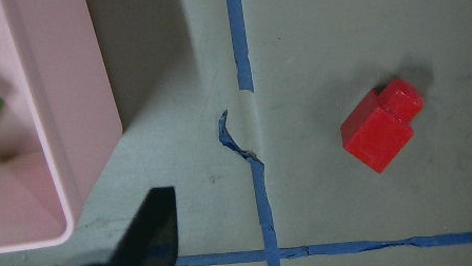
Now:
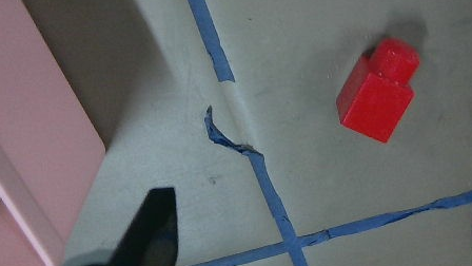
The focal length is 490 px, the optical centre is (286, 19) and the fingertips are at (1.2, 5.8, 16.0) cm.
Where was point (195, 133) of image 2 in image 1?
[207, 132]
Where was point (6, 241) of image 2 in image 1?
[18, 200]
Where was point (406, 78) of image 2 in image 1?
[409, 118]
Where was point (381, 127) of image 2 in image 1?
[379, 158]
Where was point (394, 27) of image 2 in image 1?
[405, 70]
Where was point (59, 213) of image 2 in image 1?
[83, 178]
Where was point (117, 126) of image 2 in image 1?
[138, 112]
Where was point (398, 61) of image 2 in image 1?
[405, 101]
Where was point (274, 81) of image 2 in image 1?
[289, 99]
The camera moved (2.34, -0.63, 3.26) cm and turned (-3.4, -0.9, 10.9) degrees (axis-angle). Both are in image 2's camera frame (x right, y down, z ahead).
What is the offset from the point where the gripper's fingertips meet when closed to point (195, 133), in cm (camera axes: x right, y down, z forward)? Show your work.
Match in image 1: (207, 132)
Lens distortion: small
With the camera's turn undone = (207, 132) rotated by (3.4, 0.9, -10.9) degrees = (235, 114)
Parallax in x = 235 - 195 = 40 px
Pixels from centre = 235 - 286 = -51 px
Depth = (focal length * move right - pixels from centre * move ahead) / parallax = (490 * 2.34 - (-51) * 3.26) / 40 = (1146.6 - (-166.26)) / 40 = 1312.86 / 40 = 32.8 cm
Right of the camera = (x - centre x) * depth / focal length = (195 - 286) * 32.8 / 490 = -6.1 cm
Down from the camera = (y - centre y) * depth / focal length = (133 - 19) * 32.8 / 490 = 7.6 cm
Offset = (right, down, depth) - fingertips = (-6.1, 7.6, 32.8) - (1.2, 5.8, 16.0) = (-7.3, 1.8, 16.8) cm
Is that point where the fingertips would close? no
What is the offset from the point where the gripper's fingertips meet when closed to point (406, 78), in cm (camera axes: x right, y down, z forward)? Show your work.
Match in image 1: (409, 118)
Lens distortion: small
With the camera's turn undone = (409, 118) rotated by (3.4, 0.9, -10.9) degrees = (430, 63)
Parallax in x = 430 - 406 = 24 px
Pixels from centre = 430 - 286 = 144 px
Depth = (focal length * move right - pixels from centre * move ahead) / parallax = (490 * 2.34 - 144 * 3.26) / 24 = (1146.6 - 469.44) / 24 = 677.16 / 24 = 28.2 cm
Right of the camera = (x - centre x) * depth / focal length = (406 - 286) * 28.2 / 490 = 6.9 cm
Down from the camera = (y - centre y) * depth / focal length = (78 - 19) * 28.2 / 490 = 3.4 cm
Offset = (right, down, depth) - fingertips = (6.9, 3.4, 28.2) - (1.2, 5.8, 16.0) = (5.7, -2.4, 12.2) cm
Is that point where the fingertips would close? no
